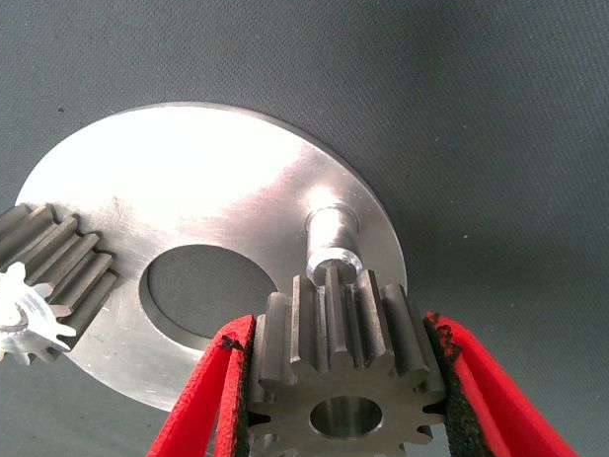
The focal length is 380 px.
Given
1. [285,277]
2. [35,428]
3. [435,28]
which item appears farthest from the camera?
[35,428]

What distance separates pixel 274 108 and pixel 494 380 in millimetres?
85

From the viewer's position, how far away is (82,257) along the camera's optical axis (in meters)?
0.114

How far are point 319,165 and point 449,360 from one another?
0.062 m

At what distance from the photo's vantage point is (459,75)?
0.333ft

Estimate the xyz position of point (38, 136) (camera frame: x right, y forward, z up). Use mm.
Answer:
(-81, 114, 28)

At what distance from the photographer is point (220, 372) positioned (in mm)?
75

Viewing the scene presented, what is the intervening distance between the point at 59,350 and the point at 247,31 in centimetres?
10.6

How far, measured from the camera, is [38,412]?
0.183 meters

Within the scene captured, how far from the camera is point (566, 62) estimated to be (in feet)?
0.326

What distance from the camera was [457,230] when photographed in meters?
0.126

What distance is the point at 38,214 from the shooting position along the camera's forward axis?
0.112 metres

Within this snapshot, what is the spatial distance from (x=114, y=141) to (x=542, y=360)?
0.179m

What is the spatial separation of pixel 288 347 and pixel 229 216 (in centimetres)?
5.5

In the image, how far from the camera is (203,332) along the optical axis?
154 mm

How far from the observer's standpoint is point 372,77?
103 millimetres

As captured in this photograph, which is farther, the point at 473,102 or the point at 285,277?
the point at 285,277

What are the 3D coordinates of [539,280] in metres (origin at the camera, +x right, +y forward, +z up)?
(0.084, 0.135, -0.019)

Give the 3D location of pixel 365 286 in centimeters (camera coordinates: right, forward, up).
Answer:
(1.3, 8.3, -1.3)

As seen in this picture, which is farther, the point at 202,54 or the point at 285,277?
the point at 285,277

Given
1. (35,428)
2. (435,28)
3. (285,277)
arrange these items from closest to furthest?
(435,28)
(285,277)
(35,428)

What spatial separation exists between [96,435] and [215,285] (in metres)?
0.122

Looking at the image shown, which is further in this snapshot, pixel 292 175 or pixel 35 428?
pixel 35 428
